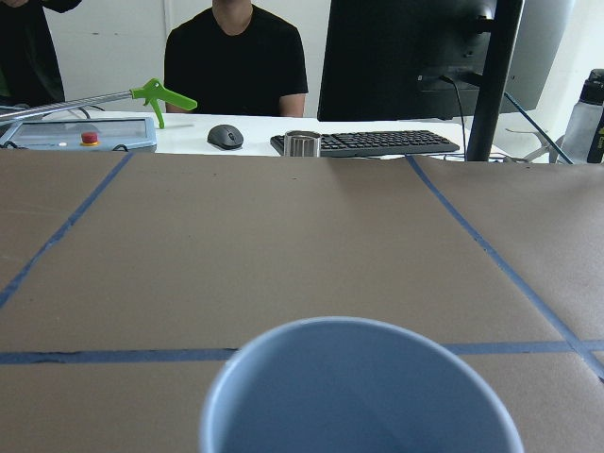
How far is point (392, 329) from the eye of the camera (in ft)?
0.572

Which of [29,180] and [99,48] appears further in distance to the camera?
[99,48]

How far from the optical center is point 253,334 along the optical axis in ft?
0.960

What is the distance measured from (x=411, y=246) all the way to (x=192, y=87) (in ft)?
3.982

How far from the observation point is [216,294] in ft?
1.081

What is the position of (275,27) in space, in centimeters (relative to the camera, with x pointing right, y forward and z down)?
(-9.1, 141.2, -63.8)

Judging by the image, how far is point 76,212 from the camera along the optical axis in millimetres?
439

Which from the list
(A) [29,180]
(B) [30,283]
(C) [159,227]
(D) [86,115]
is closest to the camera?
(B) [30,283]

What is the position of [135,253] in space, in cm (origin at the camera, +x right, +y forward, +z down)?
(-14.4, 37.5, 2.4)

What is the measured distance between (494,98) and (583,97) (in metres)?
0.151

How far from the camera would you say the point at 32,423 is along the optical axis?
0.222m

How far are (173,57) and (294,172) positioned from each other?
1.058 meters

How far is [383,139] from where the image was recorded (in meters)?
1.072

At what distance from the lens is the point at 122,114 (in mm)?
1101

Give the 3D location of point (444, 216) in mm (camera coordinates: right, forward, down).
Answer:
(156, 481, -9)

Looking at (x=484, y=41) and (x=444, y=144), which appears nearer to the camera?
(x=484, y=41)

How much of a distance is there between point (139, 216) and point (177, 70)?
113.9 cm

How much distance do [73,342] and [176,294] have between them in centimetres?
7.5

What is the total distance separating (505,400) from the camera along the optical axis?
0.253 m

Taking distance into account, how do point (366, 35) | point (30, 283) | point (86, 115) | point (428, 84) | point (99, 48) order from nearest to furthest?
point (30, 283)
point (366, 35)
point (428, 84)
point (86, 115)
point (99, 48)

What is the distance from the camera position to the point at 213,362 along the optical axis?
0.267 meters

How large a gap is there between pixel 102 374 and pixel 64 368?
0.024 meters

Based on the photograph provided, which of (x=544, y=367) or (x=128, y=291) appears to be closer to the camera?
(x=544, y=367)
